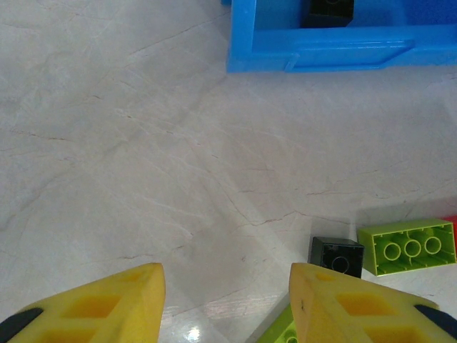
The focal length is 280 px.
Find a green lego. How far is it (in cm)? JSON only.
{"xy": [407, 246], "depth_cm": 21.3}
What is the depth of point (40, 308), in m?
0.063
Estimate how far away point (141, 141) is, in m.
0.211
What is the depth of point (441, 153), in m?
0.228
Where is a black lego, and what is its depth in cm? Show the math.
Position in the image: (335, 256)
Edge pixels: (310, 249), (362, 260)
Size in pixels = √((362 − 310)² + (260 − 249)²) = 53 px
Physical size ≈ 3.7 cm
Depth = focal length × physical size / size in pixels = 280 × 3.7 / 53 = 19.5 cm
